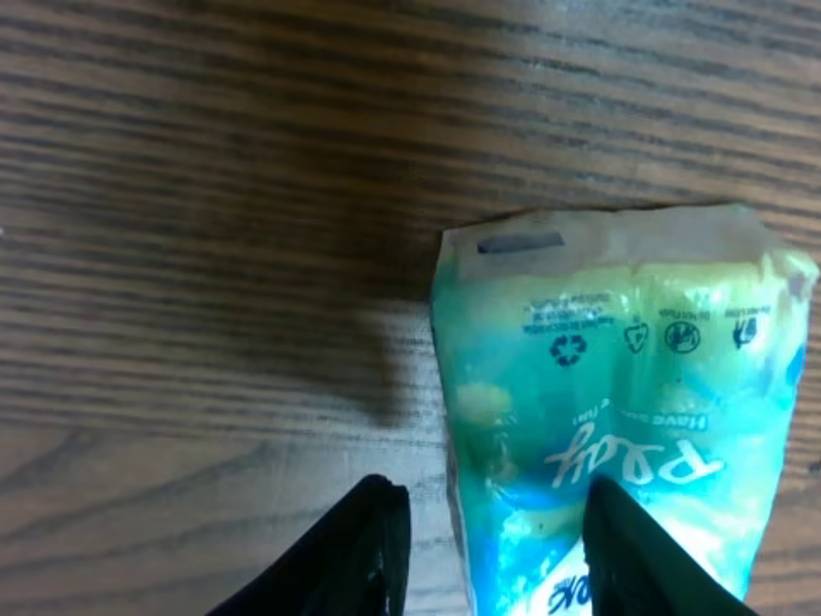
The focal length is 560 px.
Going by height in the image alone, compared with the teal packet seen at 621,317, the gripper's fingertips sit lower.
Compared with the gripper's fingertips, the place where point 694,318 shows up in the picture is higher.
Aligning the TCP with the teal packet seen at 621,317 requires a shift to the right.
